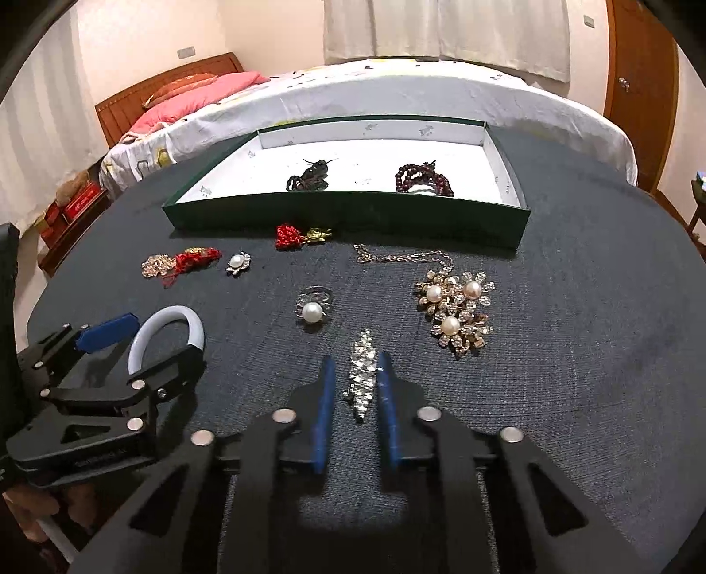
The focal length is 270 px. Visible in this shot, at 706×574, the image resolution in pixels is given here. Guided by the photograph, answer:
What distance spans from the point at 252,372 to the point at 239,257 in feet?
0.298

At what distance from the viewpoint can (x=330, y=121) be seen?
0.319m

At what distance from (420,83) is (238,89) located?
4.203 feet

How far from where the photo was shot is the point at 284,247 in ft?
0.645

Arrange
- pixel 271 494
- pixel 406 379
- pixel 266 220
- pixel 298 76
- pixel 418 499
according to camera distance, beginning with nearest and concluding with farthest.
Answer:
pixel 271 494, pixel 418 499, pixel 406 379, pixel 266 220, pixel 298 76

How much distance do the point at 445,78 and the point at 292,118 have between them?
0.357 m

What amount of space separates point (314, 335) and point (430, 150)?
256 mm

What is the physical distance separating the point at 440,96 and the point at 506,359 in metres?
0.523

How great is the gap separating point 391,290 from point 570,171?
1.034 feet

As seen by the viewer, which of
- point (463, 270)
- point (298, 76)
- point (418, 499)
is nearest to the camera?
point (418, 499)

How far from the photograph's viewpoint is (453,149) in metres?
0.278

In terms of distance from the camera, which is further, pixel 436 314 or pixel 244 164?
pixel 244 164

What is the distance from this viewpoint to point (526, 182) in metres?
0.225

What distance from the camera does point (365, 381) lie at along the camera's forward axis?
0.119m

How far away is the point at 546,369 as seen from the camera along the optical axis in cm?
10.9

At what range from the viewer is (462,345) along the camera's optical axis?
0.124m

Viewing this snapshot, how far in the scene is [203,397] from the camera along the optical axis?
125 mm

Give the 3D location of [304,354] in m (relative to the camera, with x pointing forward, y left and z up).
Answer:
(0.137, 0.025, -0.035)

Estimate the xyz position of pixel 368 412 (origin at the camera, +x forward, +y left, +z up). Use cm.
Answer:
(11.3, -0.7, -5.6)

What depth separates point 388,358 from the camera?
0.118 m

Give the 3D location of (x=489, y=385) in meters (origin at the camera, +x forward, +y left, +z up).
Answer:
(0.111, -0.065, -0.046)

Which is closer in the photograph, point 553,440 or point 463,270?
point 553,440
